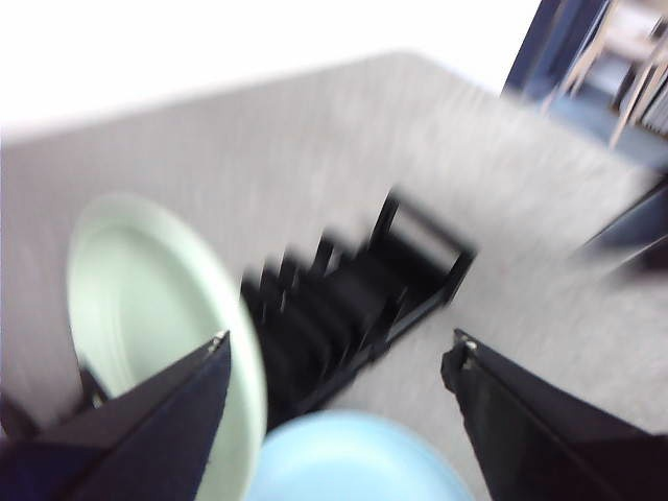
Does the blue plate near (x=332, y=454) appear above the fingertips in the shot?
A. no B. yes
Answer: A
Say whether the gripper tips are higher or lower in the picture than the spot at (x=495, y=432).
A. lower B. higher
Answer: B
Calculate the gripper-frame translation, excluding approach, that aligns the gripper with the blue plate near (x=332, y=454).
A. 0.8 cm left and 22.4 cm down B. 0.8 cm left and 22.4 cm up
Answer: A
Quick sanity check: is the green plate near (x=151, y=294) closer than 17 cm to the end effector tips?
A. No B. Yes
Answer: A
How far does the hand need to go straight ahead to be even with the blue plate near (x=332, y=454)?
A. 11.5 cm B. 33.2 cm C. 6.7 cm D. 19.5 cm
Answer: D
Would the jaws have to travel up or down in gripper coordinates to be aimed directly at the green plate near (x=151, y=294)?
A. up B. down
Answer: B
